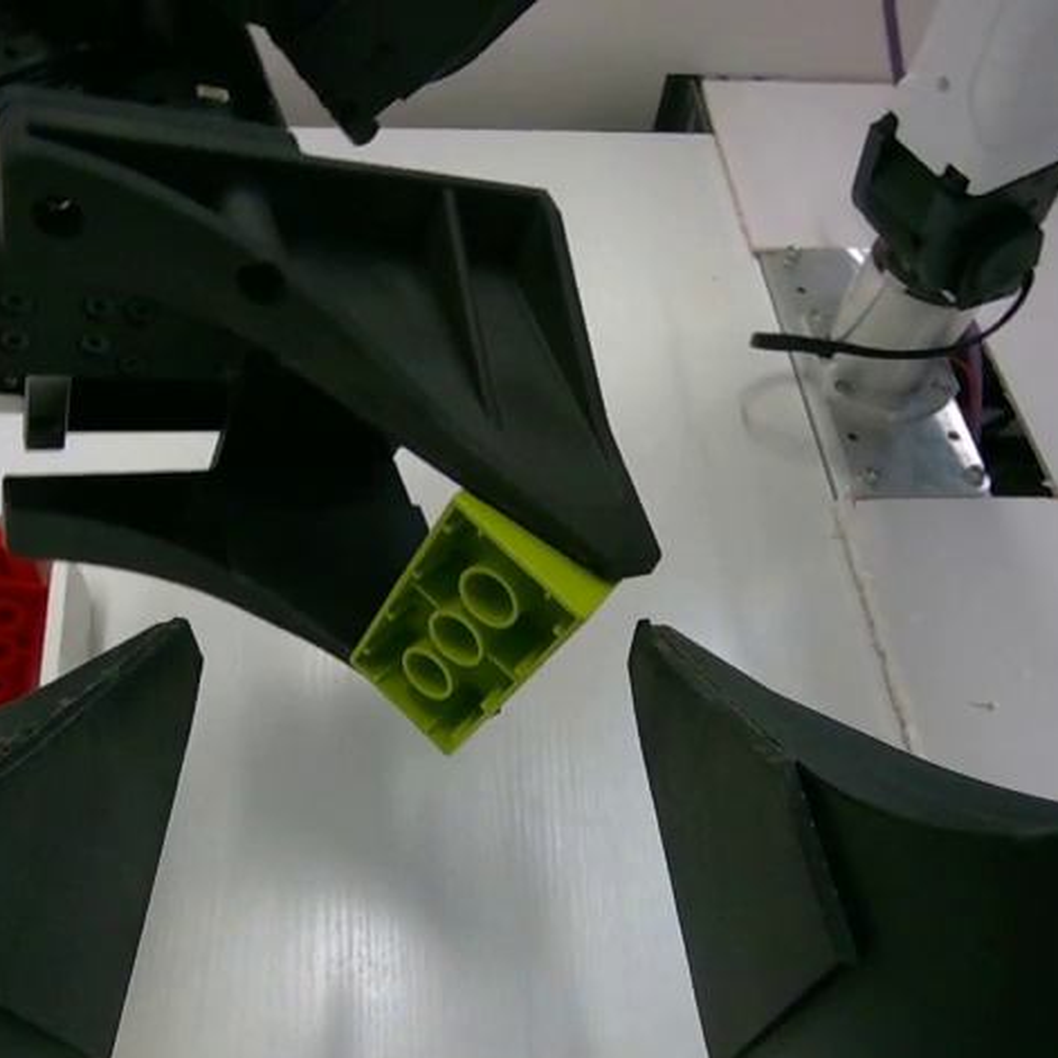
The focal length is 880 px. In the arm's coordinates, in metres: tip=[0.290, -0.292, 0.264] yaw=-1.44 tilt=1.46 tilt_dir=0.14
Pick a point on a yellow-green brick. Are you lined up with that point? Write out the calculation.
Yellow-green brick: at (490, 600)
Going straight down, the gripper lands at: (450, 930)
Offset right in the picture ≈ 0.014 m
Offset up in the picture ≈ 0.015 m
Picture right, in the arm's axes = (cos(yaw), sin(yaw)) = (cos(-1.44), sin(-1.44)) = (0.130, -0.991)
Picture up, in the arm's axes = (-sin(yaw), cos(yaw)) = (0.991, 0.130)
Move = offset right · picture right + offset up · picture up = 0.014 · (0.130, -0.991) + 0.015 · (0.991, 0.130) = (0.017, -0.012) m
Target = tip + move = (0.290, -0.292) + (0.017, -0.012) = (0.307, -0.304) m
Length of the move = √(0.017² + (-0.012)²) = 0.021 m
Lined up (within 0.02 m)? 0.021 ≥ 0.02, so no
